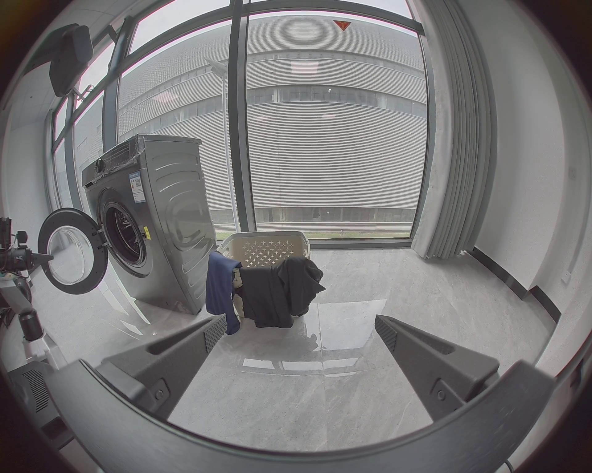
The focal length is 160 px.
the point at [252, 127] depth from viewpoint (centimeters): 98.8
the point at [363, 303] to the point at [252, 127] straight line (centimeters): 132.6
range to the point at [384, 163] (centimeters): 107.7
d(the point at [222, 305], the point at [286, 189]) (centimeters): 91.2
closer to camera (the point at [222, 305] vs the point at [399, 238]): point at [222, 305]
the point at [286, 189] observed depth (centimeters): 118.8
